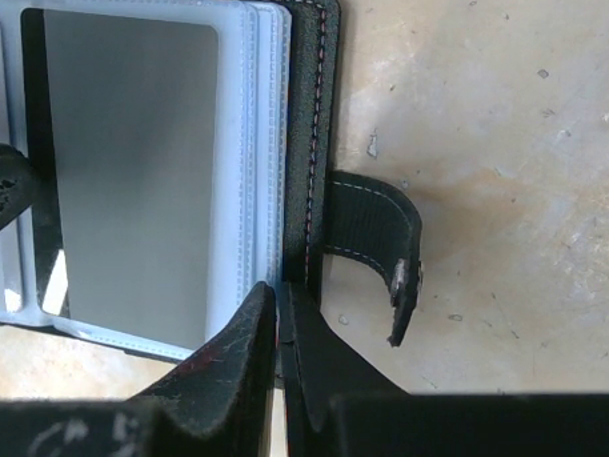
What is the depth value of the spot at pixel <112, 172>? In mm, please. Digits only.
150

How far is the spot at pixel <92, 340> to the spot at pixel <157, 285>? In mm, please. Digits only.
31

Give the range difference of the spot at pixel <92, 340> relative to the spot at pixel <411, 95>. In mm, please. Digits only.
38

What's the distance to the spot at pixel <491, 161> from the camera position? In mm, please. Digits only.
131

How far away does the spot at pixel <448, 99> sit from the point where this was shot? In mm, please. Digits only.
130

Can you tell how far the spot at pixel <295, 11> is from the camera? In mm, please. Digits only.
128

